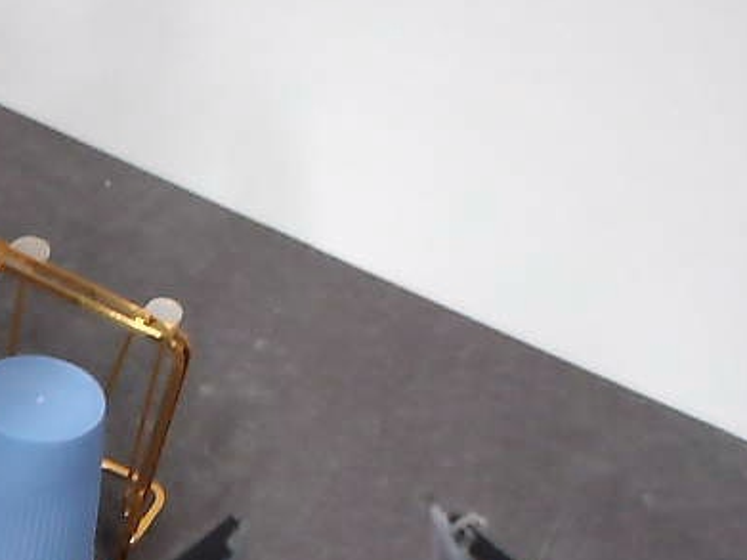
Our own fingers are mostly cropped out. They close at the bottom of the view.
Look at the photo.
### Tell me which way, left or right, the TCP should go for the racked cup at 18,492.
left

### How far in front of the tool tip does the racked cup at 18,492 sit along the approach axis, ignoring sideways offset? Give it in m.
0.205 meters

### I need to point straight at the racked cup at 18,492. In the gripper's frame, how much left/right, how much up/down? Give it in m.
left by 0.142 meters and down by 0.106 meters

